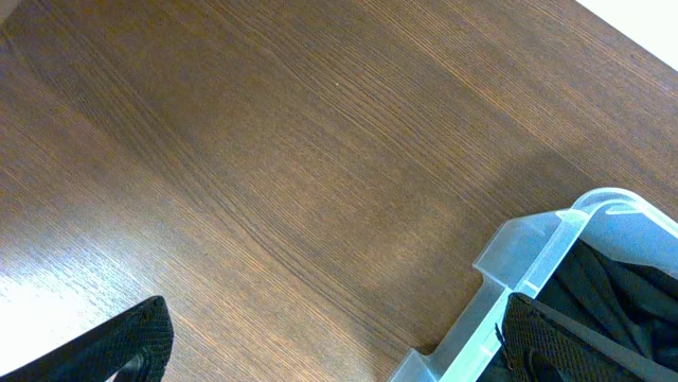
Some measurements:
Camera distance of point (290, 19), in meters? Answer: about 0.370 meters
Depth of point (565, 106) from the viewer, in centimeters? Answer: about 36.0 centimeters
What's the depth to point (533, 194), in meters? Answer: about 0.354 meters
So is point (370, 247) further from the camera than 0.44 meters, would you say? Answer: no
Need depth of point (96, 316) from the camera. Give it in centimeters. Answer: about 35.1 centimeters
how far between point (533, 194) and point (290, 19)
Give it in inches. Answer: about 12.5 inches
